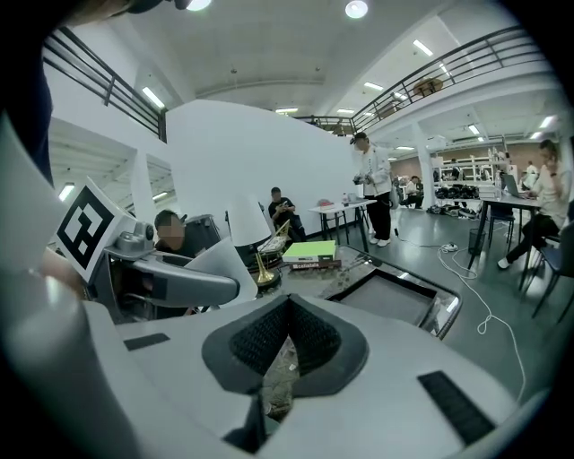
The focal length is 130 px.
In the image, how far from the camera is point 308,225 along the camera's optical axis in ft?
9.155

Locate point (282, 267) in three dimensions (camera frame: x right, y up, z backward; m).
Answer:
(-0.029, -0.196, -0.678)

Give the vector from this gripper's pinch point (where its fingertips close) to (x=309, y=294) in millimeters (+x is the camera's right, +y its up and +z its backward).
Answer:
(86, -179, -346)

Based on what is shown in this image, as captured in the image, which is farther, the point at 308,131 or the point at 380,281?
the point at 308,131

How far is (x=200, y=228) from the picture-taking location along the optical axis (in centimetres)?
173.1

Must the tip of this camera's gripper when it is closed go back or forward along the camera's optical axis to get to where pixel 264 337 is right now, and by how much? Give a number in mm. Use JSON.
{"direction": "back", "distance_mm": 35}

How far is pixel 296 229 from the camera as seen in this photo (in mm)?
2260

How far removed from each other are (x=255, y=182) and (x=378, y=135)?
407.1 centimetres

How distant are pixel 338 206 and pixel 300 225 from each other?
2.796 ft

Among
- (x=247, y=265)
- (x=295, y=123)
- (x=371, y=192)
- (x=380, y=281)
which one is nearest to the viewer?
(x=380, y=281)

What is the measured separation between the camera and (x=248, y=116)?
2163 millimetres

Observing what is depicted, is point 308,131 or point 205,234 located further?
point 308,131

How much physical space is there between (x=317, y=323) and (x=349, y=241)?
243.4 cm

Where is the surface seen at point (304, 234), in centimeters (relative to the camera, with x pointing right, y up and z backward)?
(27.8, -8.5, -224.1)

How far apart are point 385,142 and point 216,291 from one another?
565.0cm

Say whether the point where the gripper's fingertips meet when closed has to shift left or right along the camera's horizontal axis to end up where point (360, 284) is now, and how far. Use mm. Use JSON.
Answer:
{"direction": "right", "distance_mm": 243}

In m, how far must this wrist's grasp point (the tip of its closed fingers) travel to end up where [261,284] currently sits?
0.468

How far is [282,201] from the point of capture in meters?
2.492

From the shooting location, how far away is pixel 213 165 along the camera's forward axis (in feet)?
7.107

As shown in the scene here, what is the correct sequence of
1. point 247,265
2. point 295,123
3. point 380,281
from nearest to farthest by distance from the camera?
1. point 380,281
2. point 247,265
3. point 295,123

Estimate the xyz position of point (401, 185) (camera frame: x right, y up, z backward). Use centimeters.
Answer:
(376.8, 147.1, -361.7)

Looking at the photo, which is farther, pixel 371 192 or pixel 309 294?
pixel 371 192

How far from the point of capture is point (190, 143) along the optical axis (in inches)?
78.80

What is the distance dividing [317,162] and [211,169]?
2109 millimetres

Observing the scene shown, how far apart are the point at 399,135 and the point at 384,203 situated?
138.82 inches

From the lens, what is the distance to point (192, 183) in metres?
2.135

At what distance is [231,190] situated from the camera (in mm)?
2315
